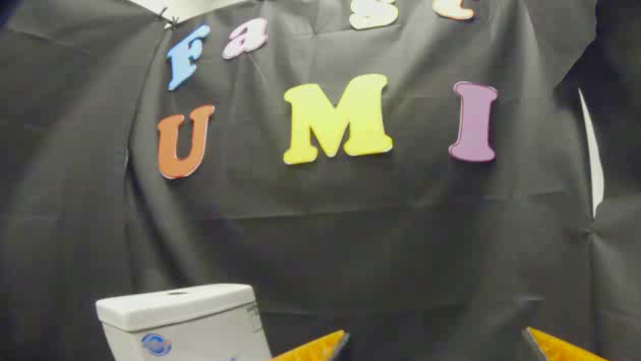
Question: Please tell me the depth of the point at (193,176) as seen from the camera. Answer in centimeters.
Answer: ~130.0 centimeters

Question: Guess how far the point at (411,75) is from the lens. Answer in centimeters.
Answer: ~106.8 centimeters

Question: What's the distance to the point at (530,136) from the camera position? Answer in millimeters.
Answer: ~911 millimeters

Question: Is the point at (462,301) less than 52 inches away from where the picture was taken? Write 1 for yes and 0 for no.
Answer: 1

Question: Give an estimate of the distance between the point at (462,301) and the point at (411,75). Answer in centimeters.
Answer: ~93.3 centimeters

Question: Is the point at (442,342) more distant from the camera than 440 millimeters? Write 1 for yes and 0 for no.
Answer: 1

